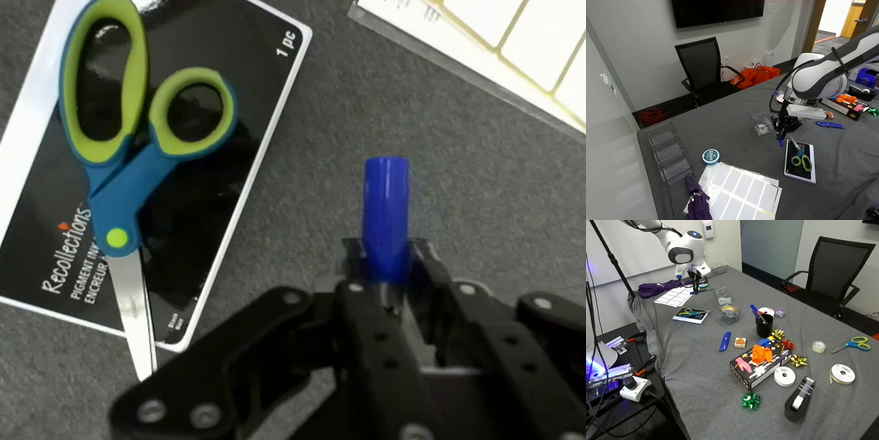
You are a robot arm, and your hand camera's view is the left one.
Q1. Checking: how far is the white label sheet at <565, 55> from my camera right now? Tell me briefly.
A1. Measured from the camera, the white label sheet at <565, 55> is 296 millimetres away.

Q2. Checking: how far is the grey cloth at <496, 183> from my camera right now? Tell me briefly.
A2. Measured from the camera, the grey cloth at <496, 183> is 300 millimetres away.

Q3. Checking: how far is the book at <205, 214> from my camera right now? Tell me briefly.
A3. Measured from the camera, the book at <205, 214> is 245 millimetres away.

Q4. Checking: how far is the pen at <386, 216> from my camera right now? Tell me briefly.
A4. Measured from the camera, the pen at <386, 216> is 160 millimetres away.

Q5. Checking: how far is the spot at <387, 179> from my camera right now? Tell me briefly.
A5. Measured from the camera, the spot at <387, 179> is 162 millimetres away.

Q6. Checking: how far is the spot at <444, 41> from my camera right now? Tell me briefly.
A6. Measured from the camera, the spot at <444, 41> is 277 millimetres away.

